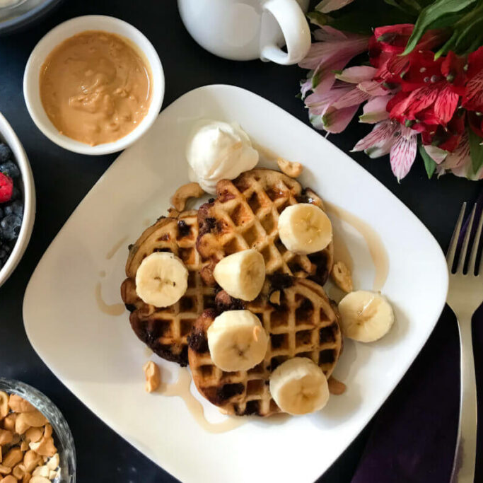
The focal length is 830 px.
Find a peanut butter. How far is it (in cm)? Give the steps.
Pixel: (96, 87)
Endpoints: (80, 33), (110, 141)
Size in the image = √((110 - 80)² + (141 - 33)²) = 112 px
Real size ≈ 6.4 cm
Depth = focal length · real size / size in the image = 830 · 6.4 / 112 = 47.4 cm
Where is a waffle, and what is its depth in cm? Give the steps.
Pixel: (182, 311)
Endpoints: (164, 358), (172, 211)
Size in the image = √((172 - 164)² + (358 - 211)²) = 147 px
Real size ≈ 8.6 cm
Depth = focal length · real size / size in the image = 830 · 8.6 / 147 = 48.6 cm
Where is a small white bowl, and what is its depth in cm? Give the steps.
Pixel: (61, 37)
Endpoints: (25, 100), (160, 59)
Size in the image = √((160 - 25)² + (100 - 59)²) = 141 px
Real size ≈ 7.9 cm
Depth = focal length · real size / size in the image = 830 · 7.9 / 141 = 46.5 cm
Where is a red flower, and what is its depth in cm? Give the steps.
Pixel: (428, 90)
Endpoints: (404, 123), (454, 54)
Size in the image = √((454 - 404)² + (123 - 54)²) = 85 px
Real size ≈ 4.2 cm
Depth = focal length · real size / size in the image = 830 · 4.2 / 85 = 41.0 cm
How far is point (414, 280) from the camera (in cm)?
48.0
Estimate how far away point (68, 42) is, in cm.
47.0
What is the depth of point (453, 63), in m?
0.398
